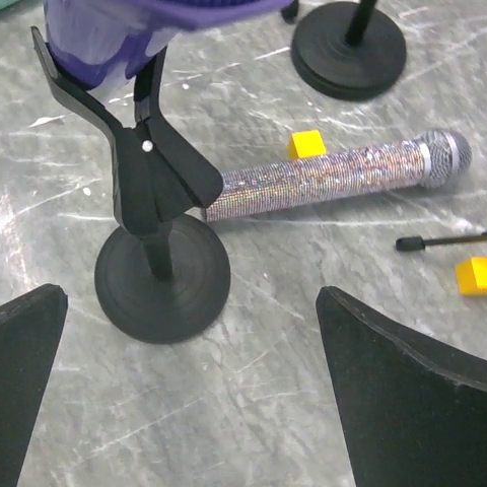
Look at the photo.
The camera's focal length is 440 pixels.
What forward advance puts the fingertips level with the glittery copper microphone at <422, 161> (m)? 0.201m
What forward advance puts the fingertips level with the black round-based stand at <347, 60> (m)? 0.328m
distance left right from fingers to the glittery copper microphone (m)? right 0.184m
